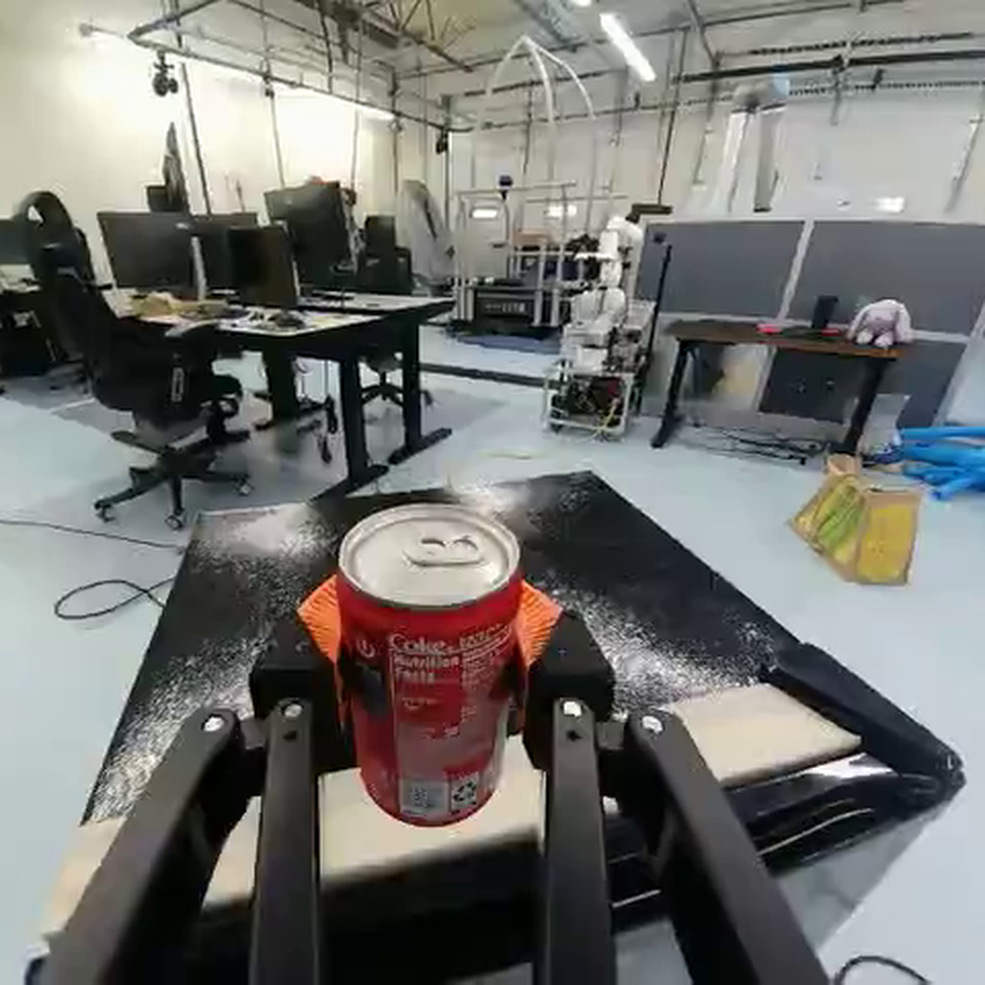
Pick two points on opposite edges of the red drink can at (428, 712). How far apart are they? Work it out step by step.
Actual span ≈ 11.5 cm
Edges: (428, 505), (428, 825)
Span in pixels = 825 − 505 = 320 px
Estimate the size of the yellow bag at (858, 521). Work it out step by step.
Actual span ≈ 33.3 cm
Edges: (841, 575), (870, 485)
Span in pixels = √((870 − 841)² + (575 − 485)²) = 95 px
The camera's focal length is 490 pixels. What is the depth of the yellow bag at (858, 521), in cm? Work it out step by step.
Depth = focal length × actual span / span in pixels = 490 × 33.3 / 95 = 171.8 cm
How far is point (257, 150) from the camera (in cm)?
566.6
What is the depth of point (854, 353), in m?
2.240
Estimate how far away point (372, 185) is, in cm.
673.0
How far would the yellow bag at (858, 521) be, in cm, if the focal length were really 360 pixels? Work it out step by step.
Depth = focal length × actual span / span in pixels = 360 × 33.3 / 95 = 126.2 cm
